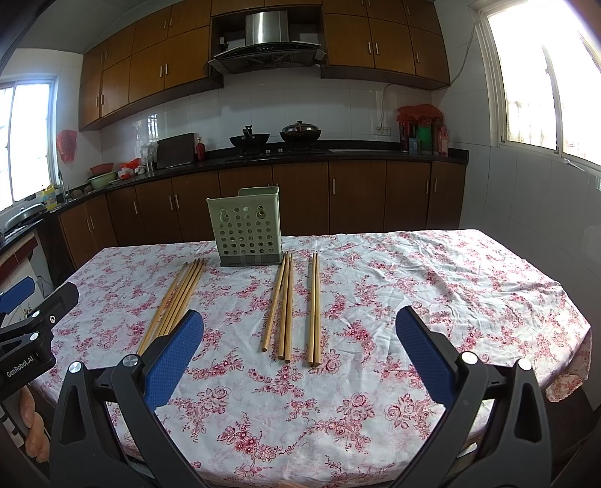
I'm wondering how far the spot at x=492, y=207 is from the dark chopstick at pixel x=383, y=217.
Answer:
No dark chopstick in view, so I can't say.
